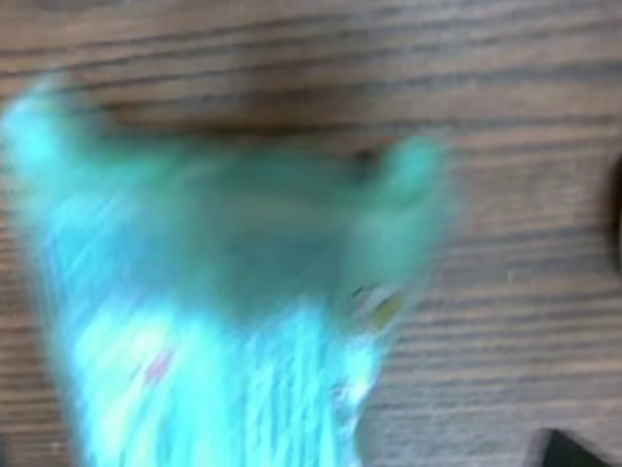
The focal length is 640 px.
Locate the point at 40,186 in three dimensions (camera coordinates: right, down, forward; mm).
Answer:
(-60, -11, 138)

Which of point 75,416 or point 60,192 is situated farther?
point 75,416

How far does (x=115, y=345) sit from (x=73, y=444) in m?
0.048

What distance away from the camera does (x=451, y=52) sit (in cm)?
13.5

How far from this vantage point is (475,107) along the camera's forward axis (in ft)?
0.453

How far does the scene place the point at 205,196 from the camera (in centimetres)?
12.6

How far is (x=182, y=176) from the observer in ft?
0.419

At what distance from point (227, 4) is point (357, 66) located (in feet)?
0.098

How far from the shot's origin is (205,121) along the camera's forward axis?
0.138m

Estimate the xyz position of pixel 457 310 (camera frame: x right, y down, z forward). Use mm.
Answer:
(33, 18, 149)

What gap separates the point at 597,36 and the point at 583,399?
0.082 meters

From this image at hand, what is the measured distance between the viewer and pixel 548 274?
0.148 meters

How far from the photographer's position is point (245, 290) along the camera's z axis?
123 millimetres

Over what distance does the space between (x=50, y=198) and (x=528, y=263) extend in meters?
0.107

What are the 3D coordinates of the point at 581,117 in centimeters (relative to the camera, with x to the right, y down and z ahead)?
(5.6, -2.4, 13.9)

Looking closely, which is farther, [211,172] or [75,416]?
[75,416]

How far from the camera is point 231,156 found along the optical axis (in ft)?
0.452

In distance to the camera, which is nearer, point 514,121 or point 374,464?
point 514,121

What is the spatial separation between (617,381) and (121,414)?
11.3cm

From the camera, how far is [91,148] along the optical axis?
13.7 cm

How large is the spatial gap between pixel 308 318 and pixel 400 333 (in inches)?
1.29
